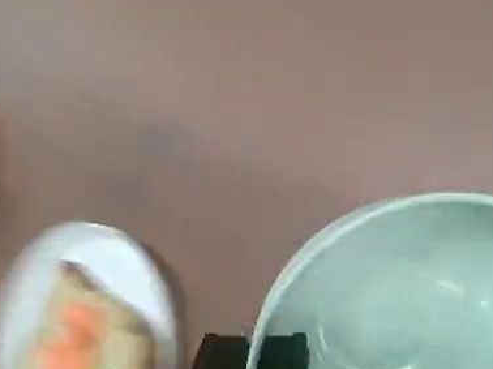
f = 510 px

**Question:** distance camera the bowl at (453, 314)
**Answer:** 0.163 metres

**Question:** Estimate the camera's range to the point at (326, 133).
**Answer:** 0.340 metres

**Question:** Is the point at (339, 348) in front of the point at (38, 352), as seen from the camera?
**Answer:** yes

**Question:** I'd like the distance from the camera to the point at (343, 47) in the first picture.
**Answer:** 0.347 metres

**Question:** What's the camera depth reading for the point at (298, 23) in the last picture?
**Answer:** 0.372 metres

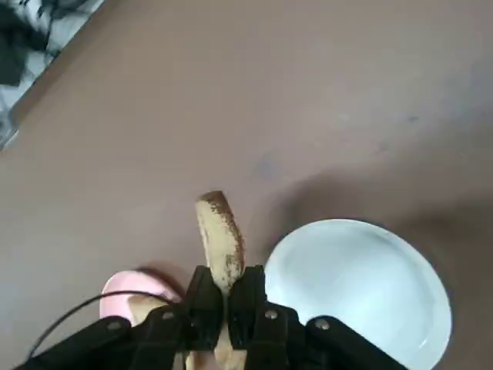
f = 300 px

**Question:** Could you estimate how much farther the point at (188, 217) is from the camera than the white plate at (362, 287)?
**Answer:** 0.100 metres

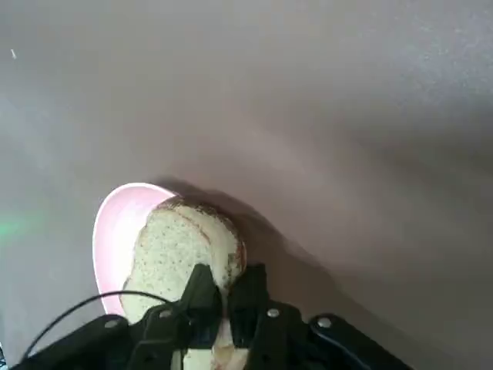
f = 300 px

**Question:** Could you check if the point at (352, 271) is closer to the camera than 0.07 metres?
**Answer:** no

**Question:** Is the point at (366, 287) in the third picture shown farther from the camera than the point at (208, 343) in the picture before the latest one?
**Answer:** yes

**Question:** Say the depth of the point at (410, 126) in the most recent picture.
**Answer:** 0.138 metres

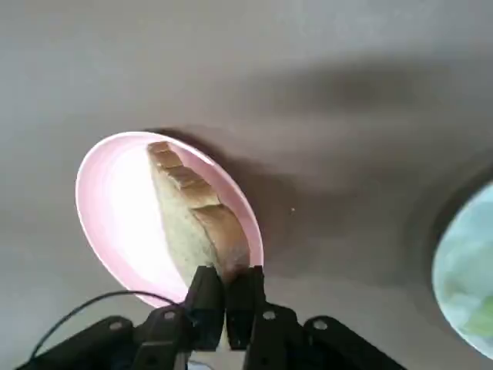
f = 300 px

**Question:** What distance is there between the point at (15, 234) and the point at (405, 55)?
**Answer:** 0.513 metres

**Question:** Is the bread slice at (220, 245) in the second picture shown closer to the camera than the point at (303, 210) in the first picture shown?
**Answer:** yes

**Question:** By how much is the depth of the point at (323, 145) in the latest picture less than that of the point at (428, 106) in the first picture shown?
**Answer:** 0.085 metres

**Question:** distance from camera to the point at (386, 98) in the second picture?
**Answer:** 0.275 metres

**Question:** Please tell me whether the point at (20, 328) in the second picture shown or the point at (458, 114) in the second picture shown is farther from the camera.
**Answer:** the point at (20, 328) in the second picture shown

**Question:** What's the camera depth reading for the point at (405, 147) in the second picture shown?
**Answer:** 0.274 metres

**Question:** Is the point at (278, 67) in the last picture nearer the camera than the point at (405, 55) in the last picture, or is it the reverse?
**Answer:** the point at (405, 55) in the last picture

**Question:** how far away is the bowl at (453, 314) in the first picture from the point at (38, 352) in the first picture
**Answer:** 0.364 metres

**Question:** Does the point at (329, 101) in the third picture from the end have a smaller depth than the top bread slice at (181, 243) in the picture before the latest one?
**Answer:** no

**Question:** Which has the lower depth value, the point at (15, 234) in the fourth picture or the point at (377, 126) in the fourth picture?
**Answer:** the point at (377, 126) in the fourth picture

